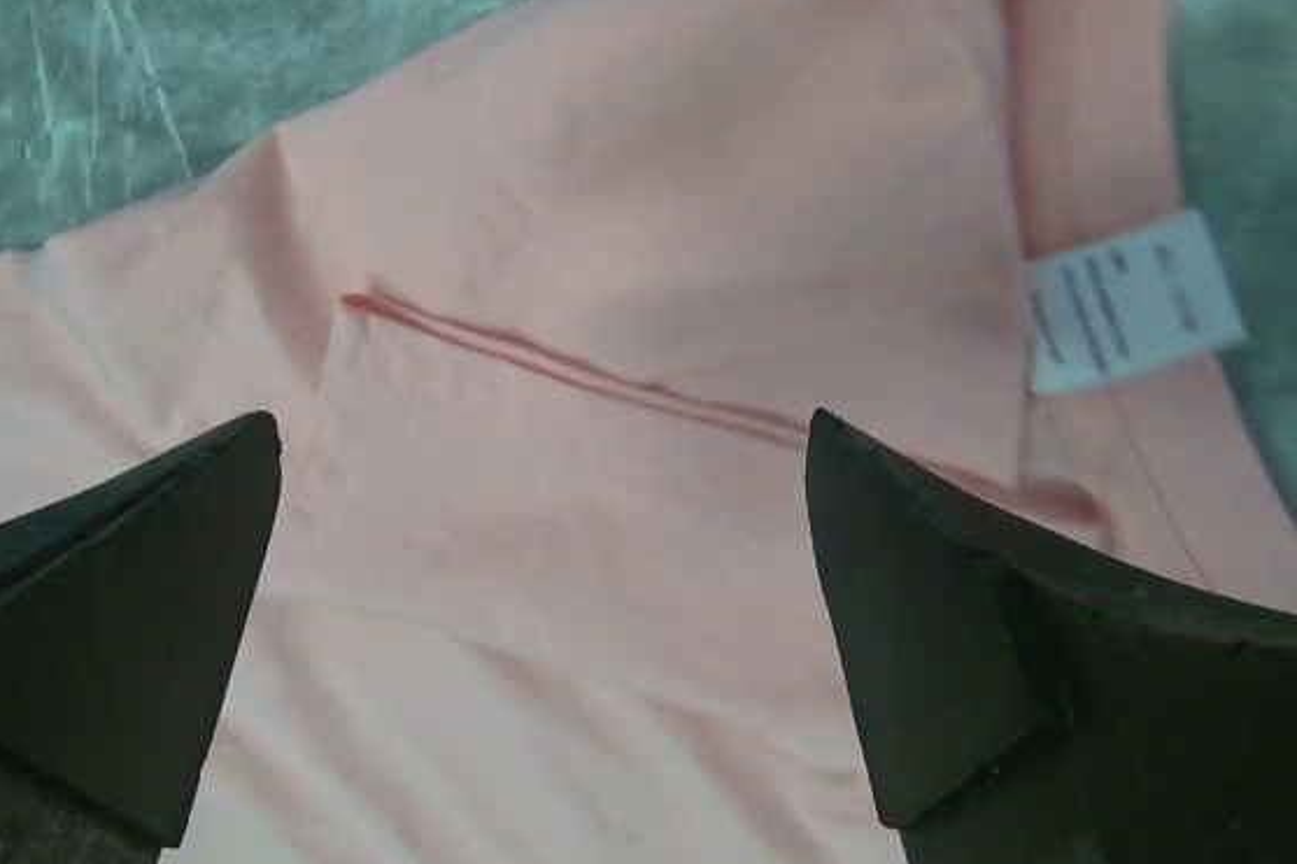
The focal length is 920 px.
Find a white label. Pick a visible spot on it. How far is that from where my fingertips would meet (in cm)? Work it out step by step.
Where the fingertips would meet: at (537, 435), depth ≈ 14.9 cm
White label: at (1128, 303), depth ≈ 16.7 cm
Ahead = object depth - fingertip depth = 16.7 - 14.9 = 1.8 cm
Right of the fingertips ≈ 10.8 cm
Down from the fingertips ≈ -2.2 cm
Total distance = √(ahead² + right² + down²) = √(1.8² + 10.8² + (-2.2)²) = 11.2 cm
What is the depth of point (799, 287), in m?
0.19
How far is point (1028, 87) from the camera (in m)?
0.17
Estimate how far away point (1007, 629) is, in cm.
7.9
